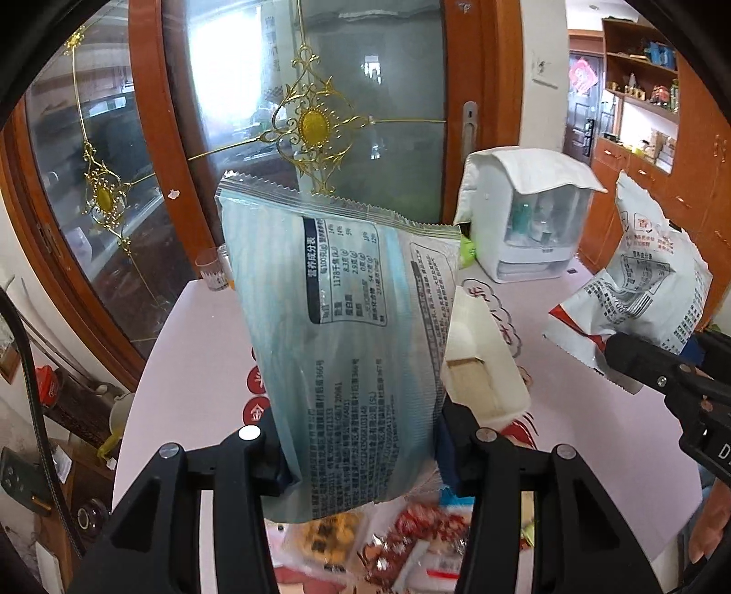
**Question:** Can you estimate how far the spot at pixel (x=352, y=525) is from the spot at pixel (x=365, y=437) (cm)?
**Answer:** Approx. 27.8 centimetres.

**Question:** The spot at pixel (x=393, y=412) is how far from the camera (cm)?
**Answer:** Approx. 8.5 centimetres.

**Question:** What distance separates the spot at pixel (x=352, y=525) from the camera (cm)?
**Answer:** Approx. 25.8 centimetres.

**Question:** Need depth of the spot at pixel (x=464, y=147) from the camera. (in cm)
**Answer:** Approx. 54.7 centimetres.

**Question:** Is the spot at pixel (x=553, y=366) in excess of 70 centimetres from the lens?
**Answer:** No.

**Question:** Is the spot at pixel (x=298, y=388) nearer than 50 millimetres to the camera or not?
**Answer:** No.

